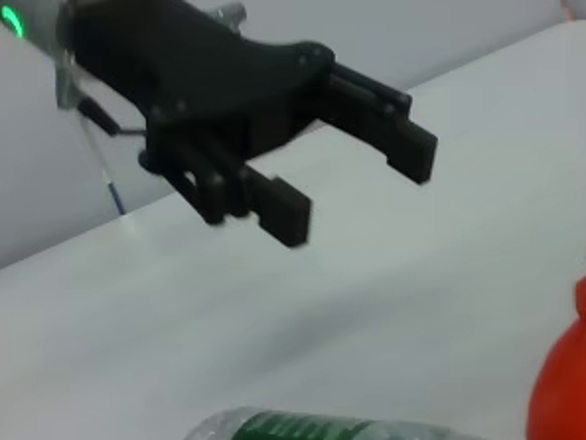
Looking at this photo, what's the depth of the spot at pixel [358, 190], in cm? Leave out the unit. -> 80.9
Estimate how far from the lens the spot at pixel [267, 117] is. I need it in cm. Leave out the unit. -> 46.0
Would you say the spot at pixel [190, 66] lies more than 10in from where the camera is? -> Yep
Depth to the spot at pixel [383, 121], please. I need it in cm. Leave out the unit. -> 47.7
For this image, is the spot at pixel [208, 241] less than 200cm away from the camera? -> Yep
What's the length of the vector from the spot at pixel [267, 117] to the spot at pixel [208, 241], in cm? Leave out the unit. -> 36.2
